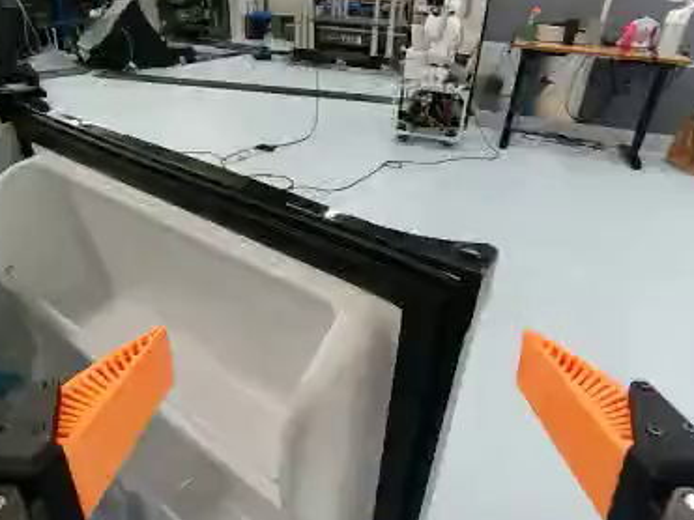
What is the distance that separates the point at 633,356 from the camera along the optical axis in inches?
54.98

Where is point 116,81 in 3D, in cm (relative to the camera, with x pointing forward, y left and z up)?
(426.2, 223.2, 173.6)

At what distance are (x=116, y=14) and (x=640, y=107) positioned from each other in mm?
4876

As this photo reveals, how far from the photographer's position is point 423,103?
10.006 ft

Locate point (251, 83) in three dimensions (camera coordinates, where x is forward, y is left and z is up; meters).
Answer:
(4.484, 0.969, 1.805)

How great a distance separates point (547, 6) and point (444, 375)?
3.756m

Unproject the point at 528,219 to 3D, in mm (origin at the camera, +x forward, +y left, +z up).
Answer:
(2199, -903, 200)

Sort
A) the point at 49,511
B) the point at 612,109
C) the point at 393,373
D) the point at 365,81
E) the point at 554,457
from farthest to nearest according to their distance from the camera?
the point at 365,81 > the point at 612,109 > the point at 554,457 > the point at 393,373 > the point at 49,511

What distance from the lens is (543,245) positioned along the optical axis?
6.471 ft

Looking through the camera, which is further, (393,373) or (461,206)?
(461,206)

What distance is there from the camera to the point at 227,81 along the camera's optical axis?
4479 millimetres

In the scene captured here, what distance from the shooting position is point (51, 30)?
16.318ft

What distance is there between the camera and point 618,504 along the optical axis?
119 mm

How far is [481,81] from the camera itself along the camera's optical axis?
3.498 metres

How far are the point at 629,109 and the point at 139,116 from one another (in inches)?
145.41

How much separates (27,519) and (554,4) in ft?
12.848

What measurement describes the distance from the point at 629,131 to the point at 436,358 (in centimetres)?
395.9

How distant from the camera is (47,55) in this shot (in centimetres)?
493.3

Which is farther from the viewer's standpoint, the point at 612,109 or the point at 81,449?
the point at 612,109

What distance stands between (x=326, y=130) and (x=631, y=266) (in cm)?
221.1

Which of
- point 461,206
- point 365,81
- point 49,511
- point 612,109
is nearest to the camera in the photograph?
point 49,511

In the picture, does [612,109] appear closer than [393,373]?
No

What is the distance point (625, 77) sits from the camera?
3217 millimetres
